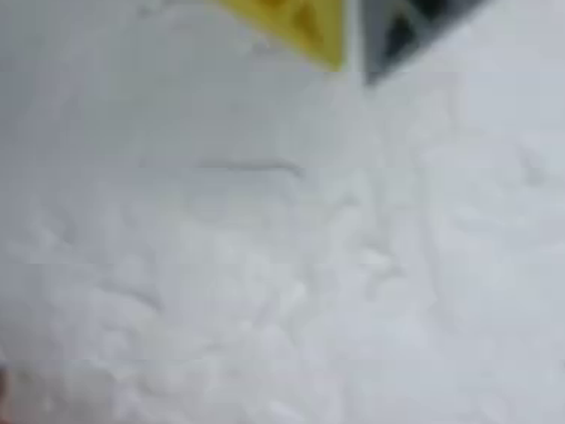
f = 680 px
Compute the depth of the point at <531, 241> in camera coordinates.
5.5 inches

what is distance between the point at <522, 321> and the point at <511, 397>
0.6 inches

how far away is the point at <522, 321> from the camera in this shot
5.4 inches

